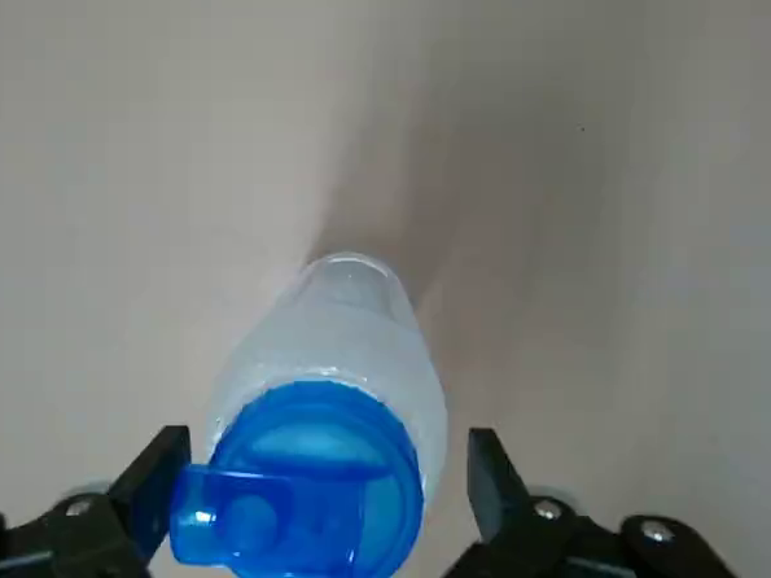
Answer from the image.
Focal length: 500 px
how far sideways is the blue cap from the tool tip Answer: 0.4 centimeters left
